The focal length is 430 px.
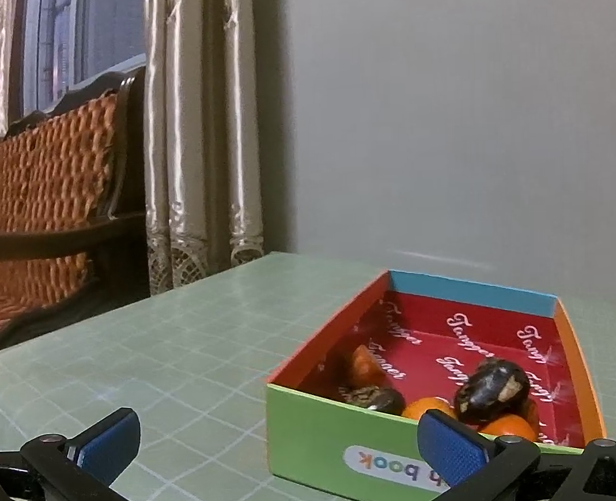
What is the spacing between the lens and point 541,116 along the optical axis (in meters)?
0.54

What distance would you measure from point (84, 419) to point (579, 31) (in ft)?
2.42

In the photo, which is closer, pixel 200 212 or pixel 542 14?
pixel 542 14

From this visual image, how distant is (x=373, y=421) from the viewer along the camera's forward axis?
0.573 ft

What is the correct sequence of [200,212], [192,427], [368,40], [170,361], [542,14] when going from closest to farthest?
[192,427] < [170,361] < [542,14] < [368,40] < [200,212]

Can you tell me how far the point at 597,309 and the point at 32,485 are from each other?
614 mm

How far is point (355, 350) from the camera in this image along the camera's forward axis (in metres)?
0.30

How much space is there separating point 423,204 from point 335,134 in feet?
0.64

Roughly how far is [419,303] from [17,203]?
1183 mm

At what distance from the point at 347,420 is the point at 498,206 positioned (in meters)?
0.51

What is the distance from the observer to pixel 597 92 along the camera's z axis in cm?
48.2

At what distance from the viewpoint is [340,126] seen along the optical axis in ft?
2.35

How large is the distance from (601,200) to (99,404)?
640mm

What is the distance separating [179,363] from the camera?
33.4cm

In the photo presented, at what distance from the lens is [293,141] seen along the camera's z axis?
771 millimetres

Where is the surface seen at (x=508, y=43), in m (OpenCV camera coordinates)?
(0.299, -0.317, 0.541)

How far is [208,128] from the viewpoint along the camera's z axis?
732mm

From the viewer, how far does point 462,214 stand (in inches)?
24.73

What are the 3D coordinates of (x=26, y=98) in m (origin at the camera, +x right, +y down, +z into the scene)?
(-1.233, -0.734, 1.552)

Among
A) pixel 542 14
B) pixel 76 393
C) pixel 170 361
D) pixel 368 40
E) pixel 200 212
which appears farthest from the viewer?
pixel 200 212

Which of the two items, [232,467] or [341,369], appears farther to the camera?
[341,369]

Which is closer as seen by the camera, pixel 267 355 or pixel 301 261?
pixel 267 355

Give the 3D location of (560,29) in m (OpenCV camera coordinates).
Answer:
(0.369, -0.336, 0.492)
